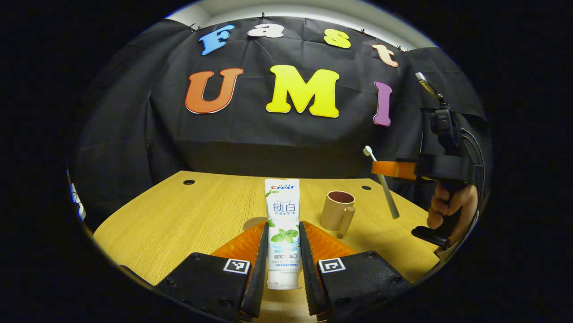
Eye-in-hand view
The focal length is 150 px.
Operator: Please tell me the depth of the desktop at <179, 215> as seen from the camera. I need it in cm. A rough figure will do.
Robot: About 28 centimeters from the camera.
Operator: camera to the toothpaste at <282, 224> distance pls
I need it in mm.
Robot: 120 millimeters from the camera.
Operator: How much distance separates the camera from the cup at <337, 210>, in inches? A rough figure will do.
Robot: Around 11 inches.
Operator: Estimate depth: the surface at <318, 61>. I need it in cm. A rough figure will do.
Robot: About 55 centimeters from the camera.
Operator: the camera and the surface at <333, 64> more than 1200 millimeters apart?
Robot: Nope.
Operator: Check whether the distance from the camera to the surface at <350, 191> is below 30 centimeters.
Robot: Nope.
